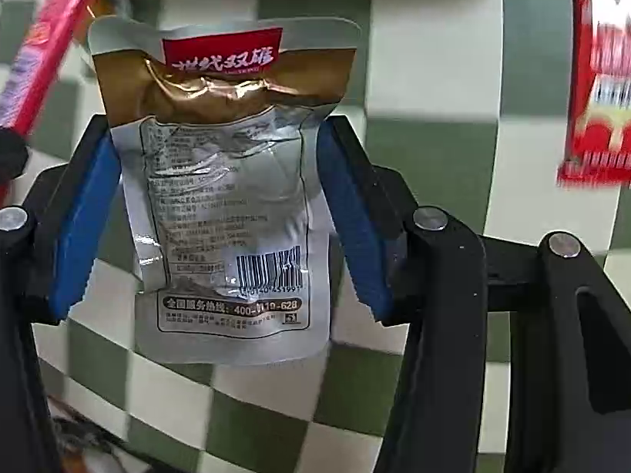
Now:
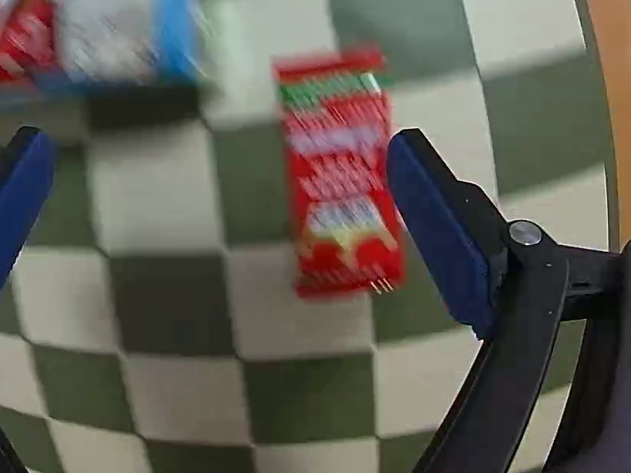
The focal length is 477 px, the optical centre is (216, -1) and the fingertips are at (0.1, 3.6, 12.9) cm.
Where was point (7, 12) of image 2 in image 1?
out of view
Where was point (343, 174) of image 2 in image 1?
[625, 52]
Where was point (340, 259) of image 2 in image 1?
[608, 143]
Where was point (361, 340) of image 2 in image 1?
[603, 240]
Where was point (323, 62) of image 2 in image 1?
out of view
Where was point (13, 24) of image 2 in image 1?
out of view
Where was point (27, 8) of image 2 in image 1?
out of view
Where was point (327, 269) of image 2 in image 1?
[594, 151]
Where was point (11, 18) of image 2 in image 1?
out of view
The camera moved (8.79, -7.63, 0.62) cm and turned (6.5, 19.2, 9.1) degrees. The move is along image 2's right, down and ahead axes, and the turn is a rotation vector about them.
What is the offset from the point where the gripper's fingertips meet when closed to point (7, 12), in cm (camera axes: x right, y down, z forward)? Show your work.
In image 1: out of view, so can't triangulate
Estimated depth ≈ 30.7 cm
Right of the camera ≈ -14.5 cm
Down from the camera ≈ 0.9 cm
Offset = (right, down, depth) - fingertips = (-14.5, 0.9, 30.7) - (0.1, 3.6, 12.9) = (-14.6, -2.7, 17.8) cm
Would the fingertips close on that exact spot? no
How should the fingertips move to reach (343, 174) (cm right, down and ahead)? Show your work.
In image 1: (625, 52)
Lens distortion: too large to triangulate
Estimated depth ≈ 26.1 cm
Right of the camera ≈ 7.5 cm
Down from the camera ≈ 10.3 cm
Offset = (right, down, depth) - fingertips = (7.5, 10.3, 26.1) - (0.1, 3.6, 12.9) = (7.4, 6.7, 13.2) cm
Would the fingertips close on that exact spot? no
